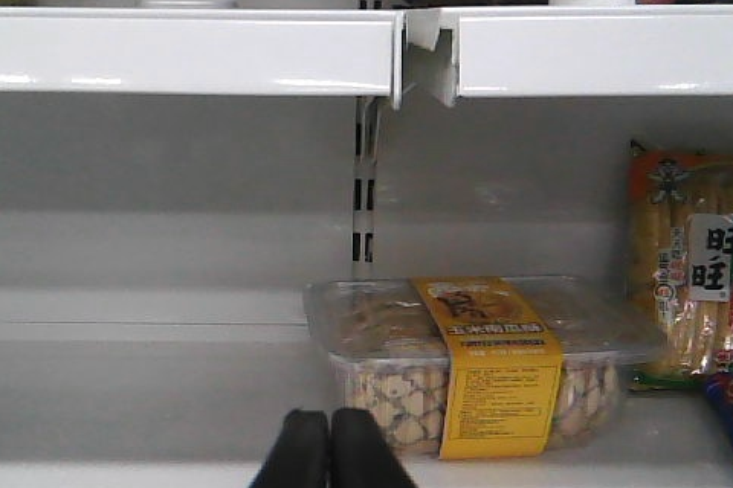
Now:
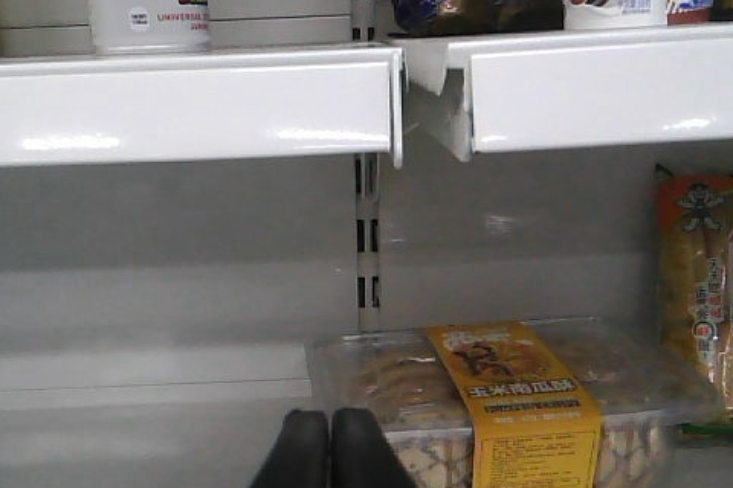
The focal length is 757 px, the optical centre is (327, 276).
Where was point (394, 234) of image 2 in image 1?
[389, 194]
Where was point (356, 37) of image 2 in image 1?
[363, 7]
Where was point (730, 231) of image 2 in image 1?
[694, 203]
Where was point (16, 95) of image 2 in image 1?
[84, 34]
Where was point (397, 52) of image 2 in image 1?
[400, 14]
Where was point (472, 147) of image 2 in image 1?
[457, 92]
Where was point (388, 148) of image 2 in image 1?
[388, 93]
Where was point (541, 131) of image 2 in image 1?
[511, 83]
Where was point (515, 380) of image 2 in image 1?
[489, 322]
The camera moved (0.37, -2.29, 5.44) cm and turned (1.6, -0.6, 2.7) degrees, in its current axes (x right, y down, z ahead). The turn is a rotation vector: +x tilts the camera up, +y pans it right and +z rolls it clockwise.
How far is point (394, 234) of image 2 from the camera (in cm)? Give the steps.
Same point in image 1: (389, 194)
Lens distortion: small
With the camera's turn undone = (389, 194) rotated by (-1.6, 0.6, -2.7) degrees = (393, 212)
Shift in y = 212 - 234 = -22 px
Pixels from centre = 212 - 276 = -64 px
Depth = (focal length * move down - pixels from centre * move ahead) / shift = (757 * (-2.29) - (-64) * 5.44) / (-22) = (-1733.53 - (-348.16)) / (-22) = -1385.37 / (-22) = 63.0 cm
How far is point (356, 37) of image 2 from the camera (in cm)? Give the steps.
Same point in image 1: (363, 7)
Lens distortion: small
With the camera's turn undone = (363, 7) rotated by (-1.6, 0.6, -2.7) degrees = (358, 29)
Shift in y = 29 - 37 = -8 px, too small to triangulate
Depth by eye ≈ 57.7 cm
